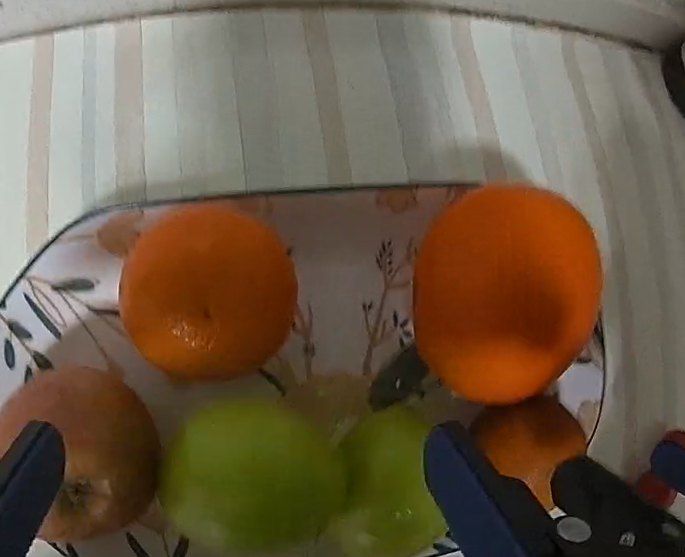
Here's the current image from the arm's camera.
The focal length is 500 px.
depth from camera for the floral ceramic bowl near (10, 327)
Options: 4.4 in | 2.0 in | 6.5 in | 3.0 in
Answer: 6.5 in
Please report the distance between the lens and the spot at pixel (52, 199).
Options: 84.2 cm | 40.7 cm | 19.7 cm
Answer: 19.7 cm
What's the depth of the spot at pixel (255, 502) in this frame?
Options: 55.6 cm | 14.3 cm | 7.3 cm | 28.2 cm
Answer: 14.3 cm
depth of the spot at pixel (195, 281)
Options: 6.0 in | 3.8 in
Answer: 6.0 in
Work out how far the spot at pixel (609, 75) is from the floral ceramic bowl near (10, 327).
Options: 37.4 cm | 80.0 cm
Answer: 37.4 cm
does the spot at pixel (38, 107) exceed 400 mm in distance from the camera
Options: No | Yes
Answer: No
